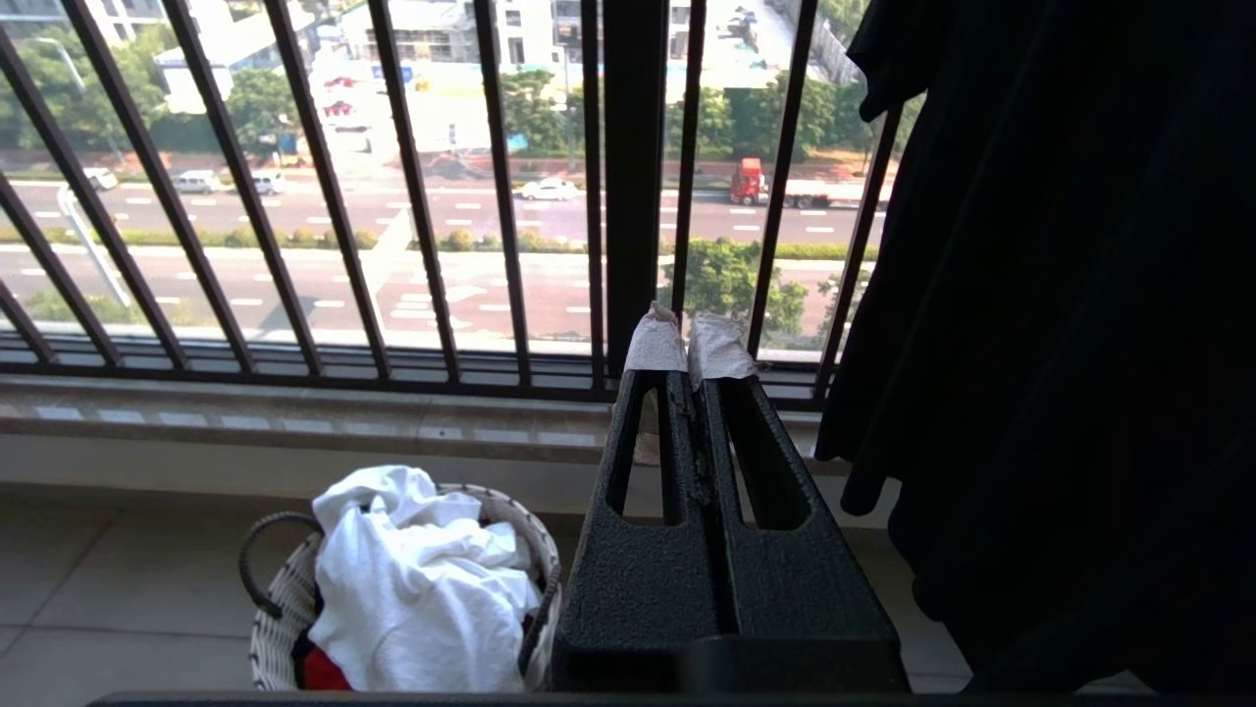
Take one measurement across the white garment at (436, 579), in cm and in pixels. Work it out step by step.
True size ~ 28.0 cm
Opposite edges: (316, 576), (531, 582)
Apparent size = sqrt((531 - 316)**2 + (582 - 576)**2) = 215 px
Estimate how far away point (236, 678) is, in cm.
108.5
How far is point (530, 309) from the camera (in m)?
1.12
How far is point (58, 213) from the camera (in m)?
1.02
